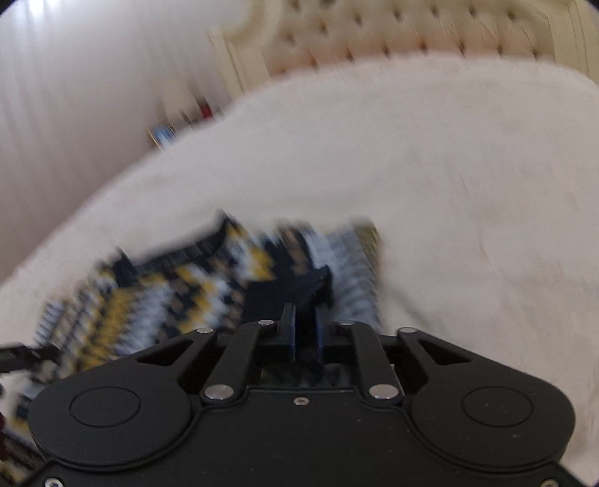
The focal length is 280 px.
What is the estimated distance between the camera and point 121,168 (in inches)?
49.08

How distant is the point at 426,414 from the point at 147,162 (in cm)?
92.5

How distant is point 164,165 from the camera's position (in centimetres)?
63.5

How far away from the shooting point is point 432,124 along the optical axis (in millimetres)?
391

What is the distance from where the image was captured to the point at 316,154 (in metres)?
0.406

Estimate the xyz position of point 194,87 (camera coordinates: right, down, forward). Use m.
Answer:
(-0.627, -0.931, 1.314)

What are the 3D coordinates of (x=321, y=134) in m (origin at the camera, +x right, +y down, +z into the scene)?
(0.031, -0.212, 0.478)

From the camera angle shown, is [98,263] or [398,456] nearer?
[398,456]

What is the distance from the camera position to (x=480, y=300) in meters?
0.151

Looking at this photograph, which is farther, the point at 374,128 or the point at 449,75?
the point at 449,75

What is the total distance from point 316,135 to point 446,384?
0.486m

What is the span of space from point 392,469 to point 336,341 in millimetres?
58

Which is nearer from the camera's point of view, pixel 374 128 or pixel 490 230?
pixel 490 230

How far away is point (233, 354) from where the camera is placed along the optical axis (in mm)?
75

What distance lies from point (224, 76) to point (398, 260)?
4.516 ft

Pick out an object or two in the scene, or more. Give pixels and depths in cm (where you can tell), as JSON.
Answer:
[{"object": "bedspread", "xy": [468, 187], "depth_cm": 24.4}, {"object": "sweater", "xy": [288, 292]}]

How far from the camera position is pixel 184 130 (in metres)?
1.357

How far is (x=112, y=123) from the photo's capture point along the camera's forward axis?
1.129 metres
